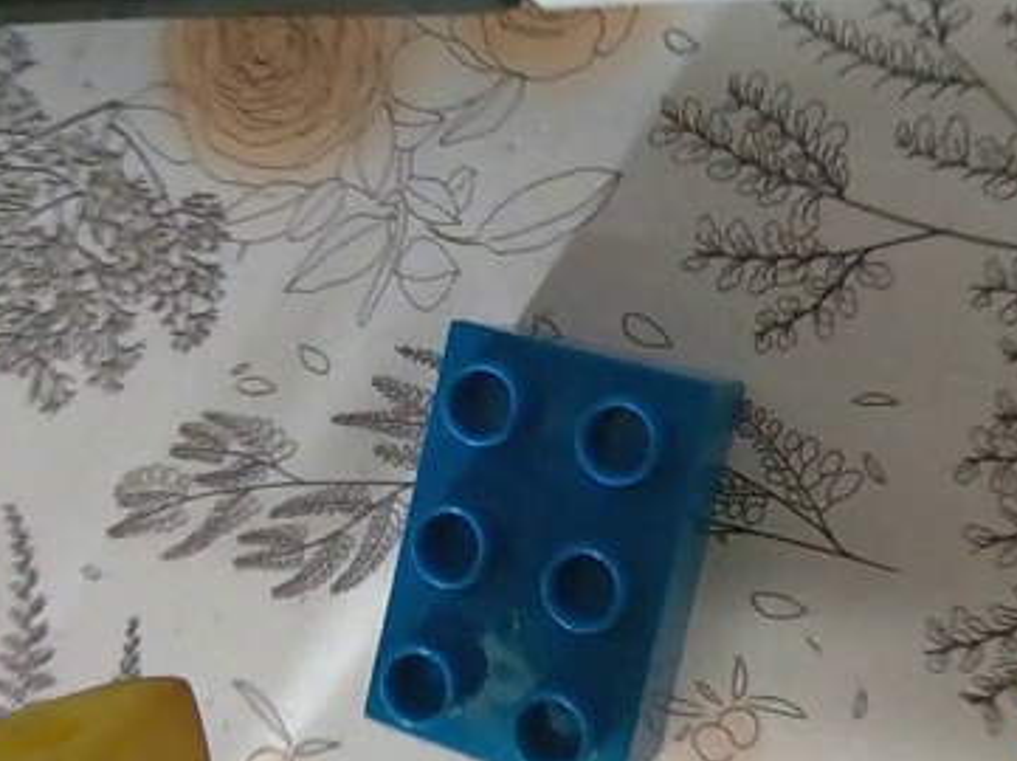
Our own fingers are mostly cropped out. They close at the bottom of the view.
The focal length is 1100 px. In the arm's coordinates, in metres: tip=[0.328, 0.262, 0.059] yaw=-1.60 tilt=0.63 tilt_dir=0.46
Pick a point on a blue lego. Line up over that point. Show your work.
Blue lego: at (570, 474)
Going straight down, the gripper lands at: (730, 639)
Error right in the picture ≈ -0.012 m
Error up in the picture ≈ 0.021 m
Picture right, in the arm's axes = (cos(yaw), sin(yaw)) = (cos(-1.60), sin(-1.60)) = (-0.029, -1.000)
Picture up, in the arm's axes = (-sin(yaw), cos(yaw)) = (1.000, -0.029)
Move = error right · picture right + error up · picture up = -0.012 · (-0.029, -1.000) + 0.021 · (1.000, -0.029) = (0.021, 0.011) m
Goal = tip + move = (0.328, 0.262) + (0.021, 0.011) = (0.349, 0.273) m
Length of the move = √(0.021² + 0.011²) = 0.024 m
Lined up before moving (within 0.02 m)? 0.024 ≥ 0.02, so no
